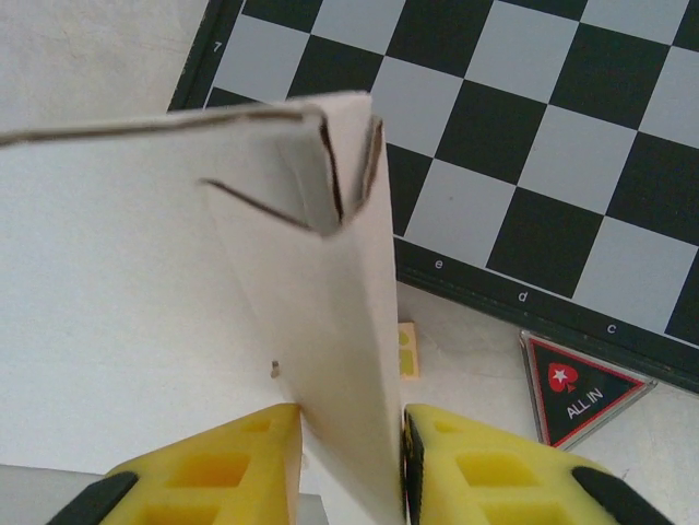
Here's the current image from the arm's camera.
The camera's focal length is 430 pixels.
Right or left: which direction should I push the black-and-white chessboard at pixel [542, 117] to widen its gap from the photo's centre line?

right

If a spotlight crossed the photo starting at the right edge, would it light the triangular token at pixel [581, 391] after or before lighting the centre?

before

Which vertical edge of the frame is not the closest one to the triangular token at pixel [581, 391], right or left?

left

